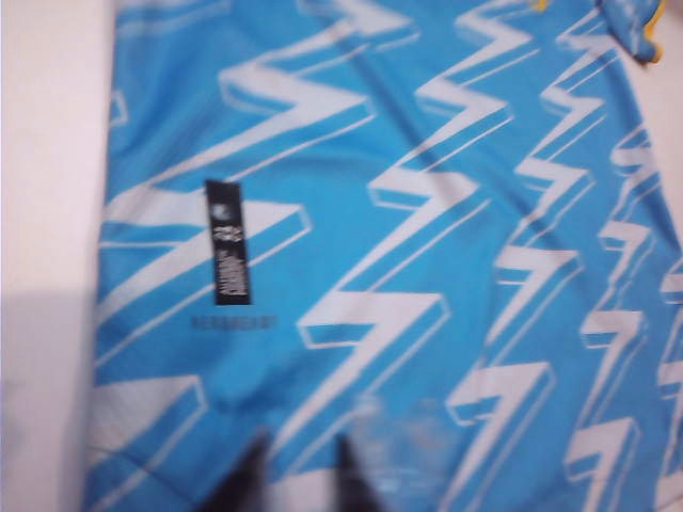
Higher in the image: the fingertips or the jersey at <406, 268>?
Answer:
the jersey at <406, 268>
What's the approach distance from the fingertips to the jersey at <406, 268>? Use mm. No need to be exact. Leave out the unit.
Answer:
152
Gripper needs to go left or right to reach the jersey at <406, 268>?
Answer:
right
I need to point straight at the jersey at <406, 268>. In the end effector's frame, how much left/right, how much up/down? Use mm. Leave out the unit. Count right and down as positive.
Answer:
[37, 47]
